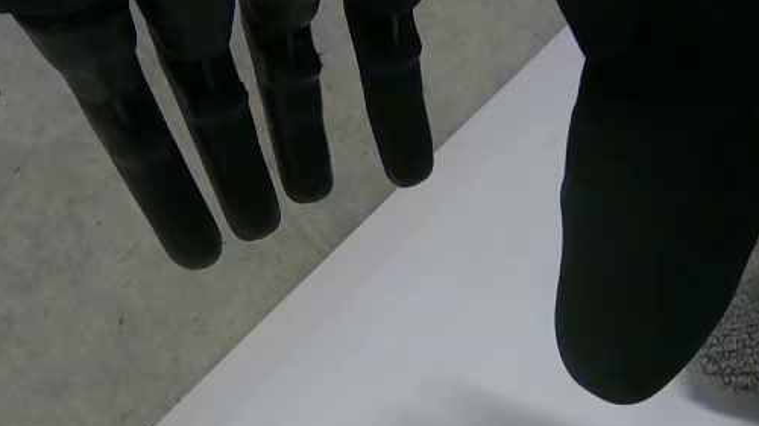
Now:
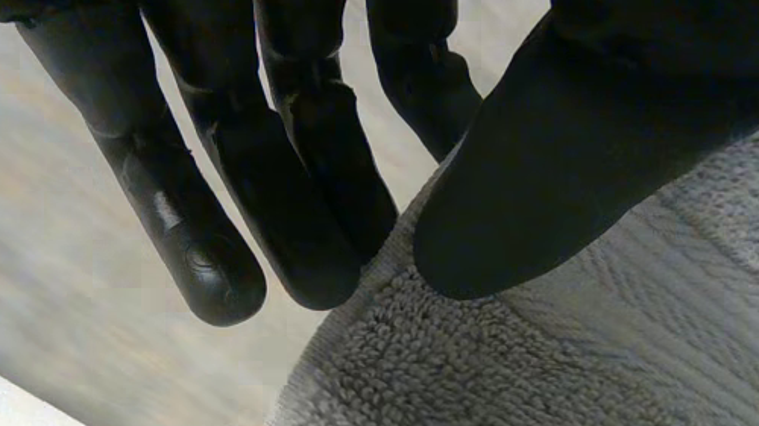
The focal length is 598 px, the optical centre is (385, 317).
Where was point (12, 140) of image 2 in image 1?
out of view
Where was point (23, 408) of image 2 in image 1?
out of view
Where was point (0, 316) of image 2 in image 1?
out of view
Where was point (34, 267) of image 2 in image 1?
out of view
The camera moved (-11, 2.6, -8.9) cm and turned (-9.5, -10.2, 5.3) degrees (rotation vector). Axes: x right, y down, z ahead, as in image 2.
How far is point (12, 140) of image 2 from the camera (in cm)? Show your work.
In image 1: out of view, so can't triangulate
Depth by eye ≈ 59.5 cm
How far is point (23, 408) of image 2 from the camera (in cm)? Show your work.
In image 1: out of view, so can't triangulate
Depth by eye ≈ 61.8 cm
